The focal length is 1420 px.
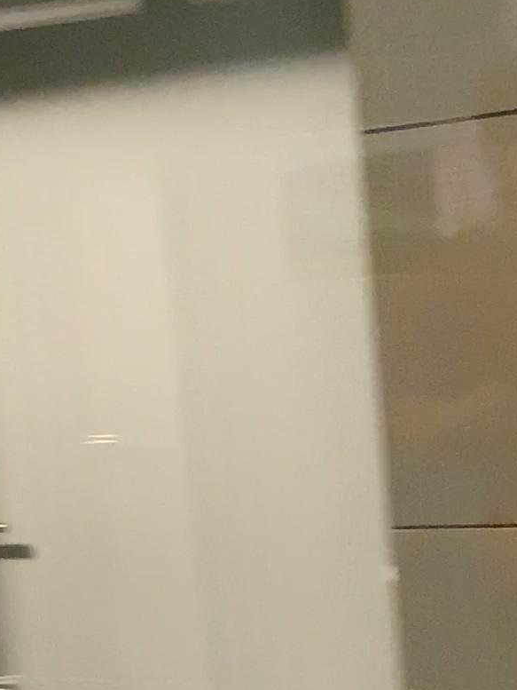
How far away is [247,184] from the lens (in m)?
2.38

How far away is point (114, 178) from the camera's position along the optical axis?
2.46m

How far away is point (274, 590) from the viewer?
242 centimetres

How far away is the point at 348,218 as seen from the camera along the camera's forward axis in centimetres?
234

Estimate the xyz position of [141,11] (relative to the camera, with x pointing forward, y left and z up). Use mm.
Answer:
(2415, 197, 555)

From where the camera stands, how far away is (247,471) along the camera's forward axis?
7.94 feet

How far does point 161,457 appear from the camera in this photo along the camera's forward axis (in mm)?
2467

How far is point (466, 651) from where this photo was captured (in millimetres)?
1805

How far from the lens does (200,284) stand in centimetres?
242

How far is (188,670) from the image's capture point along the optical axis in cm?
248

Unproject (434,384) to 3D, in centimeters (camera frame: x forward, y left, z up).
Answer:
(183, -23, -5)
